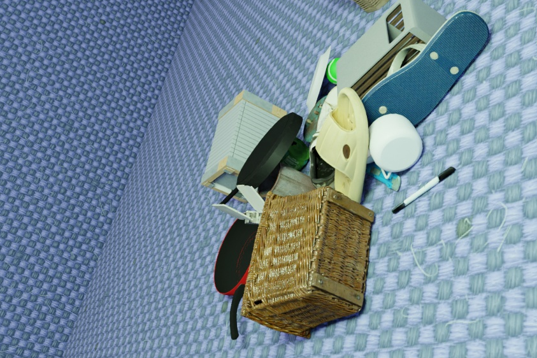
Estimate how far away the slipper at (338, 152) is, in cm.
110.4
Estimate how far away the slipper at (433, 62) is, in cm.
108.1
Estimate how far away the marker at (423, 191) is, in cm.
101.0
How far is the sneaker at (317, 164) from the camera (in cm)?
122.5
